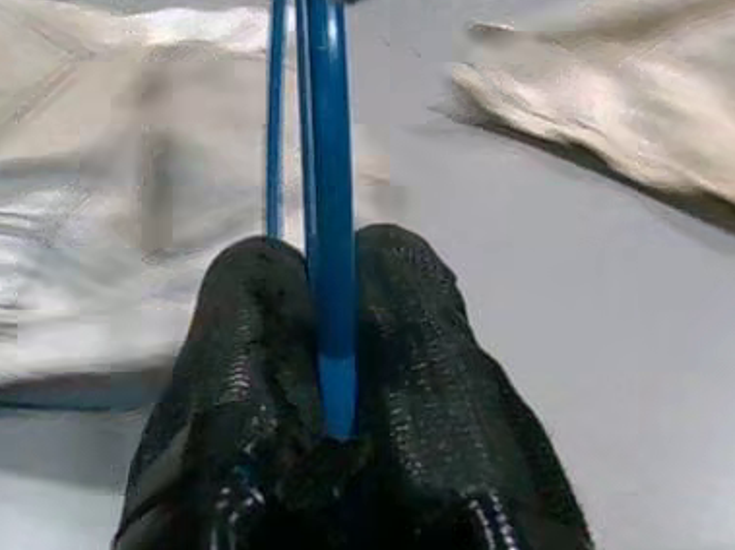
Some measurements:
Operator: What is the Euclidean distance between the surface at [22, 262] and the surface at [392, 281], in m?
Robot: The surface at [392, 281] lies at a distance from the surface at [22, 262] of about 0.270 meters.
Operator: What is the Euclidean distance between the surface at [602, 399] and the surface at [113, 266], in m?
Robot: The surface at [113, 266] lies at a distance from the surface at [602, 399] of about 0.192 meters.
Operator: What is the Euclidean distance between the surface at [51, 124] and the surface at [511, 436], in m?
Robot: The surface at [511, 436] lies at a distance from the surface at [51, 124] of about 0.334 meters.
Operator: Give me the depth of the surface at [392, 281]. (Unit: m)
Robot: From where the picture was taken, the surface at [392, 281] is about 0.079 meters away.
